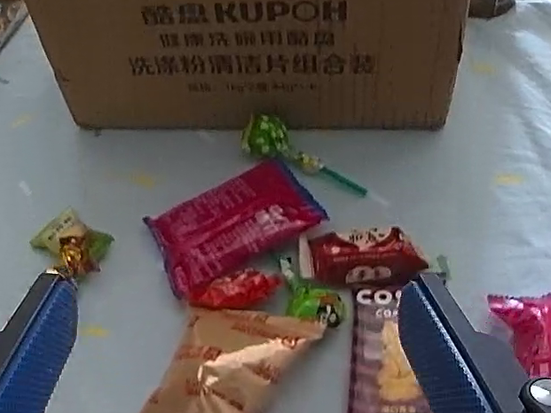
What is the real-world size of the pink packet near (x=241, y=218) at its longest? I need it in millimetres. 78 mm.
